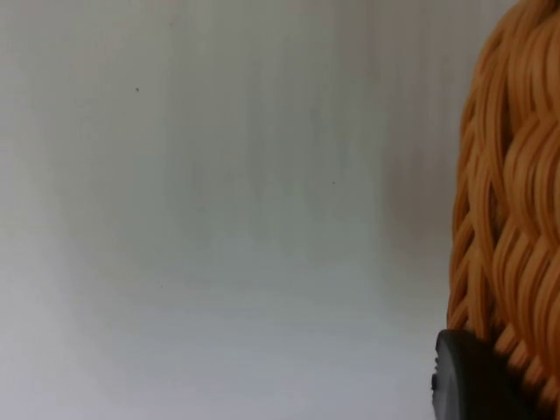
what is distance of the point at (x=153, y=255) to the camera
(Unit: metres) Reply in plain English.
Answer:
From the lens, the point at (x=153, y=255) is about 0.213 meters away.
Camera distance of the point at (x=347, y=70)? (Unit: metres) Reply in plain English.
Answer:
The depth of the point at (x=347, y=70) is 0.229 meters.
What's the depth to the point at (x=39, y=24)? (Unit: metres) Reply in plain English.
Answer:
The camera is separated from the point at (x=39, y=24) by 0.182 meters.
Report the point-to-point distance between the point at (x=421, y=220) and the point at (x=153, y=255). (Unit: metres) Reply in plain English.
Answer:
A straight line from the point at (x=421, y=220) to the point at (x=153, y=255) would be 0.128 meters long.
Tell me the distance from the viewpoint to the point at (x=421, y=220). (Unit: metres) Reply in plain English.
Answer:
From the viewpoint of this photo, the point at (x=421, y=220) is 0.261 meters away.
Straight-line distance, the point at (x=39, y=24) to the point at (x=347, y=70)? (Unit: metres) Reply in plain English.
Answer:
The distance from the point at (x=39, y=24) to the point at (x=347, y=70) is 0.119 meters.
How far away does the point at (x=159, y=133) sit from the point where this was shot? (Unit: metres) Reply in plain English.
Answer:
The estimated depth of the point at (x=159, y=133) from the camera is 0.204 meters.
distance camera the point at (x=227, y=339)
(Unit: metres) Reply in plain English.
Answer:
The point at (x=227, y=339) sits 0.233 meters from the camera.
